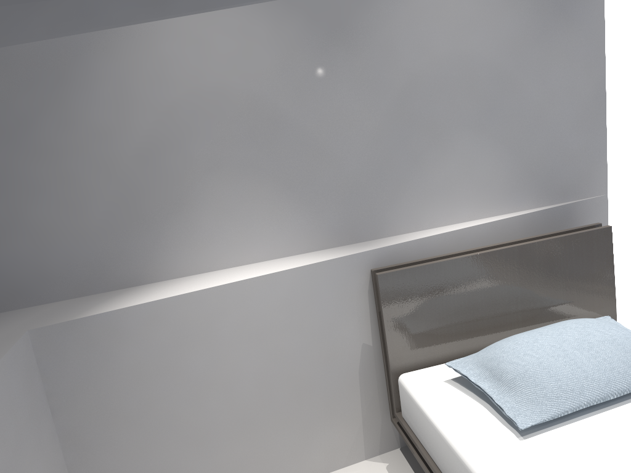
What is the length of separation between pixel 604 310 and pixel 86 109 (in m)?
2.21

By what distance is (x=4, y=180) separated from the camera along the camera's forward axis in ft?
6.38

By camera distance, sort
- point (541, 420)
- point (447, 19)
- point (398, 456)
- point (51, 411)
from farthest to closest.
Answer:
1. point (398, 456)
2. point (447, 19)
3. point (51, 411)
4. point (541, 420)

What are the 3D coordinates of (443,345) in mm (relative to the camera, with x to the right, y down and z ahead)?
(512, 438, 2188)

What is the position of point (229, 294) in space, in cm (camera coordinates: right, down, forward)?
(-31, 21, 199)

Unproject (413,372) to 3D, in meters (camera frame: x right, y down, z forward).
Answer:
(0.38, 0.53, 2.12)

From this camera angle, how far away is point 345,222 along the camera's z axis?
7.37 feet

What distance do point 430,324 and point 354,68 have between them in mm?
1048

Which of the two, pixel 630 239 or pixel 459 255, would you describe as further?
pixel 630 239

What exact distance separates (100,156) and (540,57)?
1.81 meters

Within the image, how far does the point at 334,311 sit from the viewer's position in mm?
2143

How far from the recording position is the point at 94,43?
192cm

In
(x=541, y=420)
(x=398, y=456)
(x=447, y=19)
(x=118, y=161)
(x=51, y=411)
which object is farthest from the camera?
(x=398, y=456)

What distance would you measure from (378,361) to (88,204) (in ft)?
4.22

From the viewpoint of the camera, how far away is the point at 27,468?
1.62 metres

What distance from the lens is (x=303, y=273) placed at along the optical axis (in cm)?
207

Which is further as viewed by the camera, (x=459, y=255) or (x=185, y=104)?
(x=459, y=255)

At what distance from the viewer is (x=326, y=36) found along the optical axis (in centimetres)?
208

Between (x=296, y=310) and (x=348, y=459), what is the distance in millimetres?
712

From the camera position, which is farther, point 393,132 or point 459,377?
point 393,132

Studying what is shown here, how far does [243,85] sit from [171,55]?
0.91ft

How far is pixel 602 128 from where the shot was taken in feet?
7.91

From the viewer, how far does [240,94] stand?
2056 millimetres
